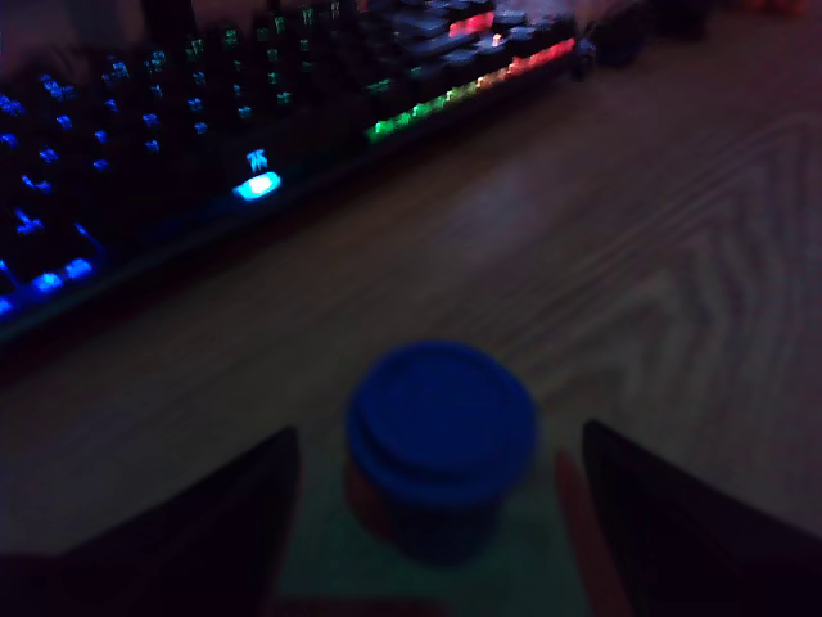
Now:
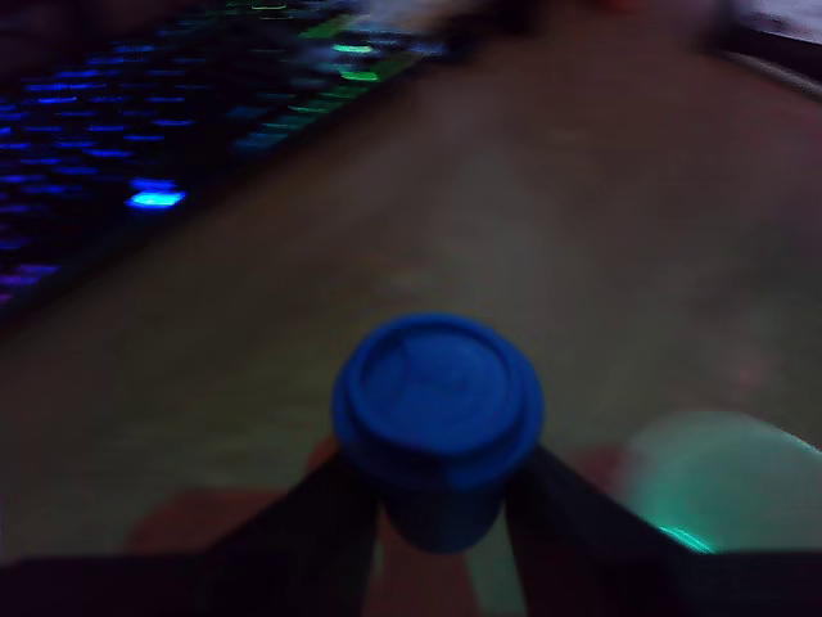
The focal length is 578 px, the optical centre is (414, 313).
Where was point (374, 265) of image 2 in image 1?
[602, 270]
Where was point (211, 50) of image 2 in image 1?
[342, 31]
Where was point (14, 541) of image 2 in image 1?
out of view
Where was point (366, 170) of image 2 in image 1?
[551, 163]
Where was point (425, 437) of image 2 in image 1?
moved
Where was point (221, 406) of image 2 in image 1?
hidden
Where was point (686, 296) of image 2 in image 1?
out of view
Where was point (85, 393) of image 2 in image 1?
[154, 470]
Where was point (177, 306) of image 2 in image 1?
[306, 332]
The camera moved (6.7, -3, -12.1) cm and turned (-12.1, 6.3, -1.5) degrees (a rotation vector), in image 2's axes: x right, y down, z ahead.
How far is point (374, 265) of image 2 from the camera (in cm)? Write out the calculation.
In image 1: (602, 270)
Lens distortion: small
Without the rotation = (602, 270) rotated by (12.1, -6.3, 1.5) degrees = (542, 151)
Parallax in x = 542 - 374 = 168 px
Pixels from centre = 542 - 414 = 128 px
Depth = (focal length * move right - pixels from centre * move ahead) / parallax = (578 * 6.7 - 128 * (-12.1)) / 168 = (3872.6 - (-1548.8)) / 168 = 5421.4 / 168 = 32.3 cm
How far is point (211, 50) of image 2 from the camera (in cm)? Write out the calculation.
In image 1: (342, 31)
Lens distortion: small
Without the rotation = (342, 31) rotated by (12.1, -6.3, 1.5) degrees = (271, -152)
Parallax in y = -152 - 50 = -202 px
Pixels from centre = -152 - 313 = -465 px
Depth = (focal length * move down - pixels from centre * move ahead) / parallax = (578 * (-3) - (-465) * (-12.1)) / (-202) = (-1734 - 5626.5) / (-202) = -7360.5 / (-202) = 36.4 cm
